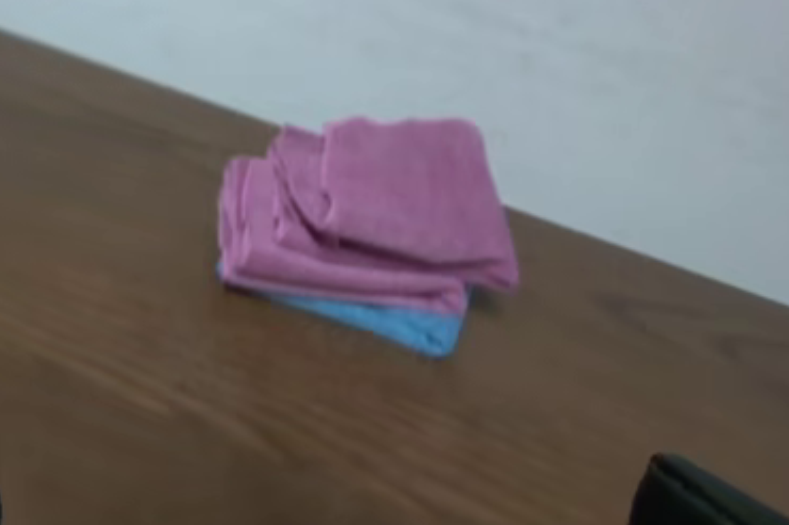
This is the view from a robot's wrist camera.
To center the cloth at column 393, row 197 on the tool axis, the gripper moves 0.050 meters right and 0.089 meters down.
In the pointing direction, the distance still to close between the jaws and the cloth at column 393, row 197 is 0.315 meters.
